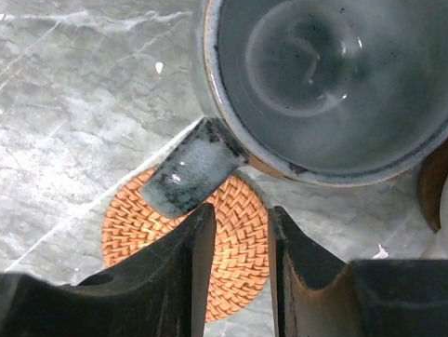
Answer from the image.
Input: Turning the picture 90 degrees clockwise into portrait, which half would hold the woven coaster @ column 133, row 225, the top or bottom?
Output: top
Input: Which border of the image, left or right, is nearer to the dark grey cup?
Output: right
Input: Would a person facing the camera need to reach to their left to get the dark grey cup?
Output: yes
